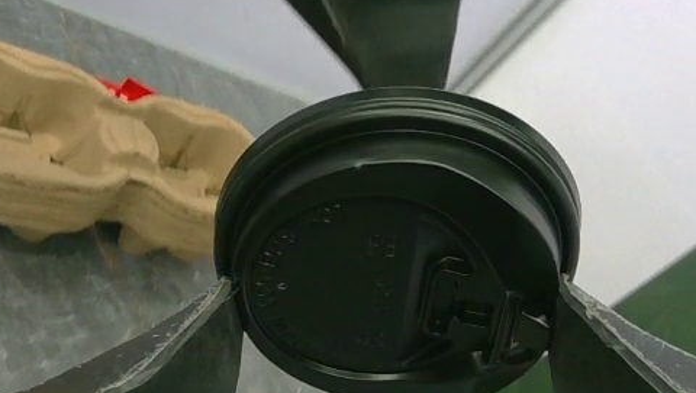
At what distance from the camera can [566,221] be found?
5.26 inches

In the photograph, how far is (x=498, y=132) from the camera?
0.414 feet

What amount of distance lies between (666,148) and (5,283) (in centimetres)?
69.4

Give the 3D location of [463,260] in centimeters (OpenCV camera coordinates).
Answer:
(2.5, 1.4, 13.3)

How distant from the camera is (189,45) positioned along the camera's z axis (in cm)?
75.9

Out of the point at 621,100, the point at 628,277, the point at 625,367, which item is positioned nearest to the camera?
the point at 625,367

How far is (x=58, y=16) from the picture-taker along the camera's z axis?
58.6 centimetres

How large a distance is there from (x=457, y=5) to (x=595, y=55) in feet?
2.279

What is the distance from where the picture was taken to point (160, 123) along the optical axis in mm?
456

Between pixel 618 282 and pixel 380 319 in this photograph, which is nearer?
pixel 380 319

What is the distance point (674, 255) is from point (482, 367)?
0.658 metres

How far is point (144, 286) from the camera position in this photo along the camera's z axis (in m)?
0.441

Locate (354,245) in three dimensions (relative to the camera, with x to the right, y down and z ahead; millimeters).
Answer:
(2, 11, 135)

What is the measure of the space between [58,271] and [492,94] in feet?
2.273

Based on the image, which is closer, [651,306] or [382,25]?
[382,25]

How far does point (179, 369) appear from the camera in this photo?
0.339 ft

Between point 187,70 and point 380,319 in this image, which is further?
point 187,70

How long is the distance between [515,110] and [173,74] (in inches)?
19.29

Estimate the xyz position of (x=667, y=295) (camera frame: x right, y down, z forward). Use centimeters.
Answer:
(24.3, 7.5, 45.1)

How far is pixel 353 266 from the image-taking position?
137 millimetres

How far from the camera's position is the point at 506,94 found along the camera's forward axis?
91.9 cm

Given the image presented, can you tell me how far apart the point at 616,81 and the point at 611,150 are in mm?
92

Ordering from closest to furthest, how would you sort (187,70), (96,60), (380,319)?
1. (380,319)
2. (96,60)
3. (187,70)
